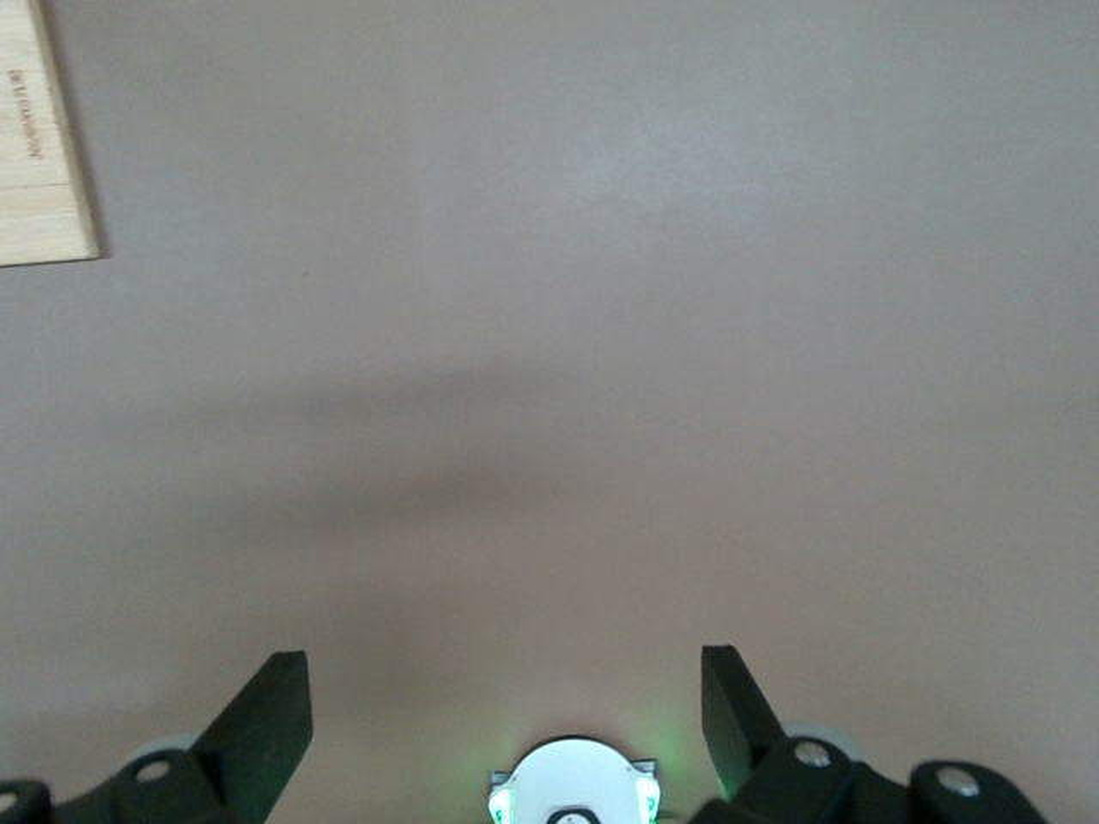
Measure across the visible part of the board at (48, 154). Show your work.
Physical size ≈ 17.9 cm
Edge pixels: (48, 43), (48, 260)
Size in pixels = 260 − 43 = 217 px
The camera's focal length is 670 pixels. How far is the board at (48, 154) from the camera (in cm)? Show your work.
Depth = focal length × physical size / size in pixels = 670 × 17.9 / 217 = 55.3 cm
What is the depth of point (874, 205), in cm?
59.4
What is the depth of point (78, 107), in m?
0.574
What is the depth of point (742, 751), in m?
0.117
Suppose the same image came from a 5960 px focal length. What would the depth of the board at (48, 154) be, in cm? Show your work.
Depth = focal length × physical size / size in pixels = 5960 × 17.9 / 217 = 491.6 cm
